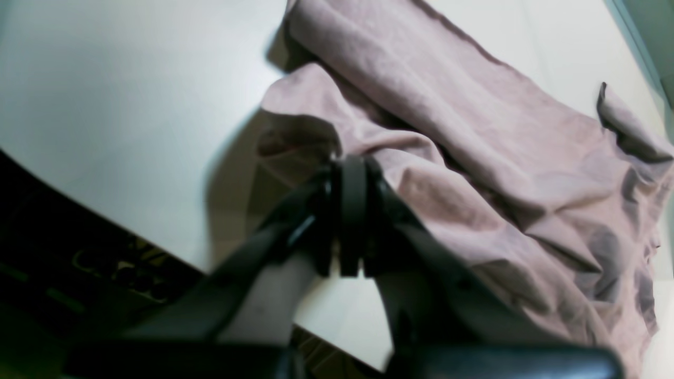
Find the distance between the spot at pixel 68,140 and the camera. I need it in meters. 0.133 m
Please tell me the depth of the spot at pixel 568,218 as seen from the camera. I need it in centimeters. 27.6 cm
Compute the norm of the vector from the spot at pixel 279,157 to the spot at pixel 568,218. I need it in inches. 11.2 in
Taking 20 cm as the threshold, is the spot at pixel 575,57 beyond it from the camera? yes
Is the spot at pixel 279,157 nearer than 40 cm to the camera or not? yes
